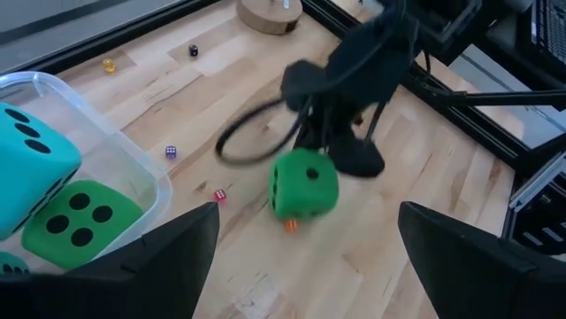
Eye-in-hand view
How far away does the spot at pixel [376, 305] sit from the point where this was shot?
[a] 39 cm [b] 26 cm

a

Give me the range from the camera to the spot at pixel [256, 186].
[a] 209 cm [b] 43 cm [c] 123 cm [d] 72 cm

b

farther from camera: the spot at pixel [111, 142] or the spot at pixel [287, 147]?
[a] the spot at pixel [287, 147] [b] the spot at pixel [111, 142]

a

Based on this photo, what's the distance between the spot at pixel [354, 41] and the spot at pixel [111, 142]?
[a] 39 cm [b] 23 cm

b

Please tell me the depth of the spot at pixel [427, 186] as seen from the camera.
[a] 12 cm [b] 52 cm [c] 25 cm [d] 5 cm

b

Distance of the spot at pixel [354, 41] from the lens?
[a] 17 cm [b] 12 cm [c] 24 cm [d] 8 cm

c

